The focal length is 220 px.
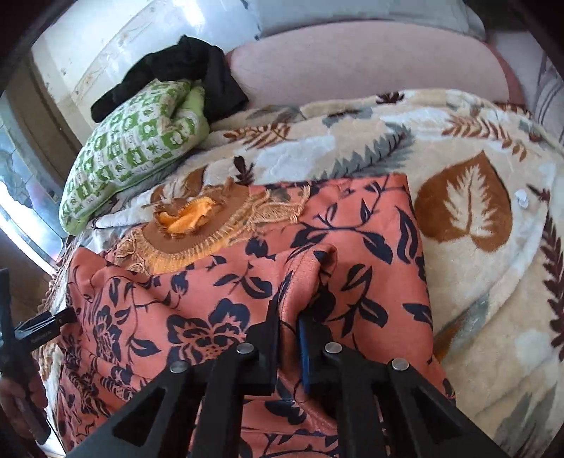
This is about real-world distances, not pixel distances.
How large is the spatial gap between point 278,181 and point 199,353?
0.659 ft

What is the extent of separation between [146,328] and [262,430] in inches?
4.33

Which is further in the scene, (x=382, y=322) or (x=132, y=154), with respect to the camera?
(x=132, y=154)

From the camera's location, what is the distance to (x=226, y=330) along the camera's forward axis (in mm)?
132

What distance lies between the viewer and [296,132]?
0.305 metres

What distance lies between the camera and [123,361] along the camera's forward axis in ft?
0.383

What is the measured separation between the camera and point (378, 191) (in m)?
0.157

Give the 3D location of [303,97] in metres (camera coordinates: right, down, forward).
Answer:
(0.032, -0.280, 0.330)

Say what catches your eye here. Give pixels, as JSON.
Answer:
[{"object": "black cloth", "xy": [183, 73]}, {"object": "pink headboard", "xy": [370, 63]}]

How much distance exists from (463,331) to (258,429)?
141mm

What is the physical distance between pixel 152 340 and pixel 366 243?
0.549 feet

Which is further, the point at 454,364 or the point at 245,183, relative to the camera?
the point at 245,183

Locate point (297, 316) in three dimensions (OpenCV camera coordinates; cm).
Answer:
(0.6, 3.4, 10.5)

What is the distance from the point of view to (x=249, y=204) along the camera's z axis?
22.4 centimetres

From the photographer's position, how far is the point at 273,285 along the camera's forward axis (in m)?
0.145

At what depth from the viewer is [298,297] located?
107 mm

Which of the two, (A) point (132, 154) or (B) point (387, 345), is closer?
(B) point (387, 345)

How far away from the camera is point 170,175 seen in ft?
1.186
